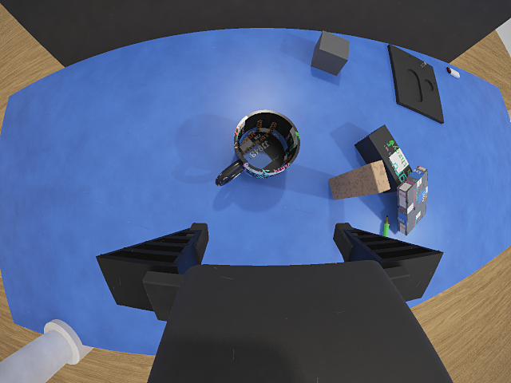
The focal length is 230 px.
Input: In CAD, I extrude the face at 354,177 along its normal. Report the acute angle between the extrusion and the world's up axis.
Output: about 90°
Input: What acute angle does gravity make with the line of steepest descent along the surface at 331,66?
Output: about 0°
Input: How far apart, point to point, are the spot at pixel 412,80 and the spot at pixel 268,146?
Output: about 13.7 inches
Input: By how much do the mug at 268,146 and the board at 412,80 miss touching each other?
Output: about 9.4 inches
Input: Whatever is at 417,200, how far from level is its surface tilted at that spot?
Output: about 33°
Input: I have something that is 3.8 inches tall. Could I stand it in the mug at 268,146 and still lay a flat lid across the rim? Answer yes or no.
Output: no
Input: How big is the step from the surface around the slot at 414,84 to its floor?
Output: about 0.2 inches
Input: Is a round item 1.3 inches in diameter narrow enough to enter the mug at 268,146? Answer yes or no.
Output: yes
